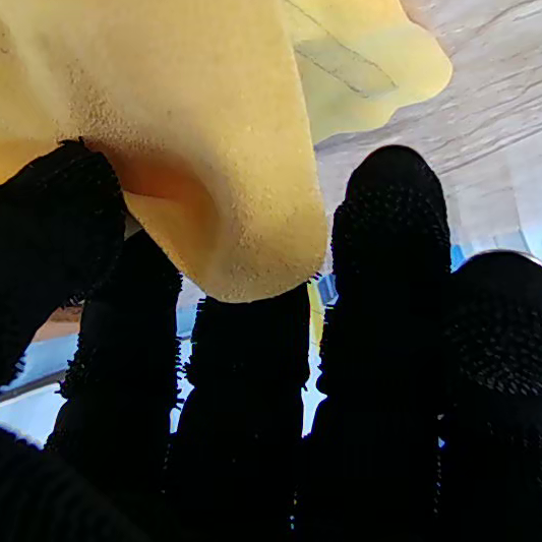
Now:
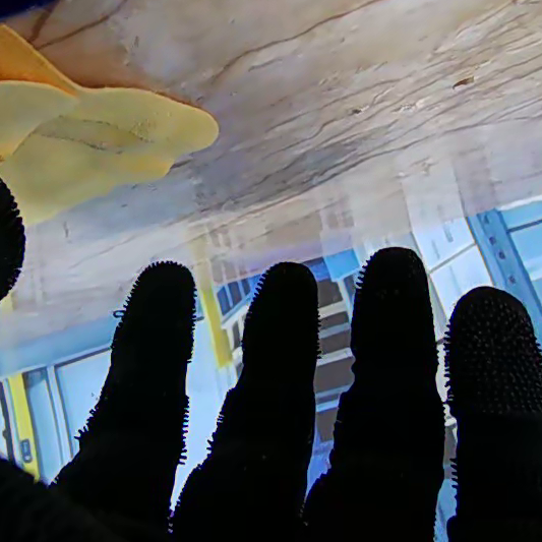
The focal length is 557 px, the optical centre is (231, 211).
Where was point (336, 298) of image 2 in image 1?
hidden
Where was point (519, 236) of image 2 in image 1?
out of view
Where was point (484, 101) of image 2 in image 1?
out of view
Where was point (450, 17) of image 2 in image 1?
out of view
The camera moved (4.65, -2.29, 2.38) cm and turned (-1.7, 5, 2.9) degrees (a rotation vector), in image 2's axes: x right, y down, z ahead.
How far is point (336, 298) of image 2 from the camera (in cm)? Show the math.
In image 1: hidden, so can't triangulate
Depth ≈ 41.2 cm
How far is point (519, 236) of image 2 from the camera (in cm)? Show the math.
In image 1: out of view, so can't triangulate
Depth ≈ 37.1 cm
